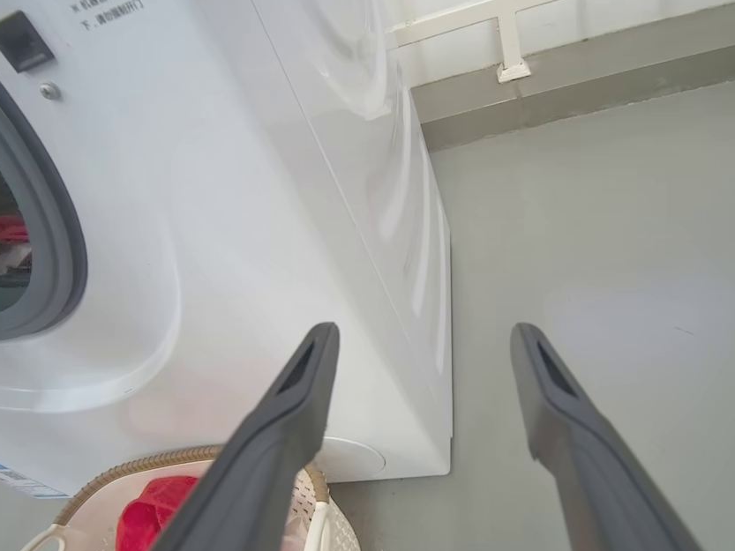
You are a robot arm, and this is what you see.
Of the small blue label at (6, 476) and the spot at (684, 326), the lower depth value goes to the spot at (684, 326).
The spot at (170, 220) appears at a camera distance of 23.9 centimeters.
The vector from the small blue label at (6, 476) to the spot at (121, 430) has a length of 28.0 centimeters.
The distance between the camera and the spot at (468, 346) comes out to 54.7 centimeters.
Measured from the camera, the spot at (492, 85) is 89.9 centimeters away.
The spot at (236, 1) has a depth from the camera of 18.7 centimeters.
